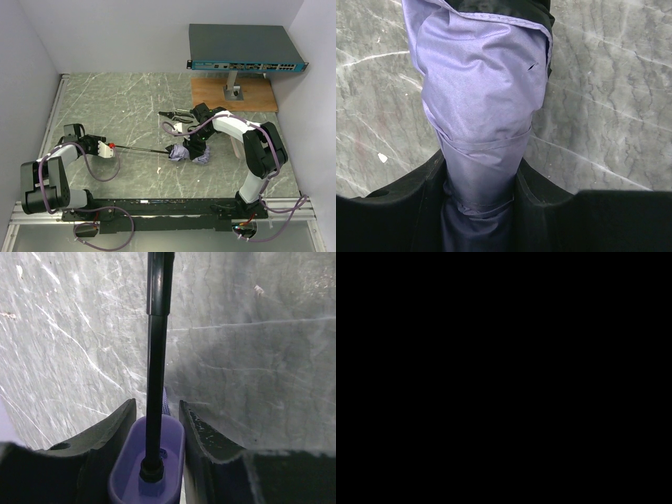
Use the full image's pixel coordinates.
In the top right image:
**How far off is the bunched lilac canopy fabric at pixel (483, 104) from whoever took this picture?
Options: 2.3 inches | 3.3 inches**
3.3 inches

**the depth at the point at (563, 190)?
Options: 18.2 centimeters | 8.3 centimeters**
8.3 centimeters

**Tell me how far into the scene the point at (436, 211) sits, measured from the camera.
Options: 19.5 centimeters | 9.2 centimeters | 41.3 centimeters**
9.2 centimeters

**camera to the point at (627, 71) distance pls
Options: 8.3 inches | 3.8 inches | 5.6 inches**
5.6 inches

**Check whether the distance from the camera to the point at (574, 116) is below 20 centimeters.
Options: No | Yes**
Yes

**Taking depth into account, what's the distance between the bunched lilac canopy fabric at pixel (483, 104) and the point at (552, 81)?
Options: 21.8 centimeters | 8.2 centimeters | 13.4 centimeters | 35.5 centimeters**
8.2 centimeters

